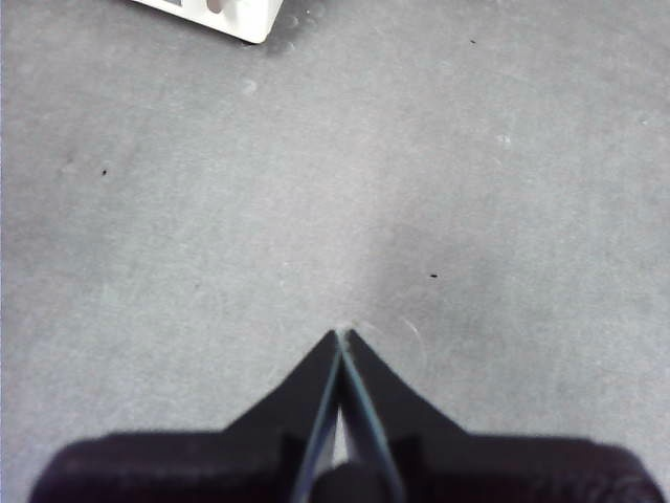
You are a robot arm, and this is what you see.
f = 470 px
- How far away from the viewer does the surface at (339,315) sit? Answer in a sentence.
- The photo places the surface at (339,315) at a depth of 33.2 cm.
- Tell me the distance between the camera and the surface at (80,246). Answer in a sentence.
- The surface at (80,246) is at a depth of 30.9 cm.
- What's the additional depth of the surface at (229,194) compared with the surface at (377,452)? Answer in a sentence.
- The camera's distance to the surface at (229,194) is greater than its distance to the surface at (377,452) by 26.5 cm.
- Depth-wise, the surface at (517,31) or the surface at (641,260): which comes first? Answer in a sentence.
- Of the two, the surface at (517,31) and the surface at (641,260), the one nearest the camera is the surface at (641,260).
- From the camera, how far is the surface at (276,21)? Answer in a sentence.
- The distance between the lens and the surface at (276,21) is 41.1 cm.
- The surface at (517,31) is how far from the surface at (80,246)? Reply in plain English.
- Straight-line distance, the surface at (80,246) to the surface at (517,31): 44.0 cm.
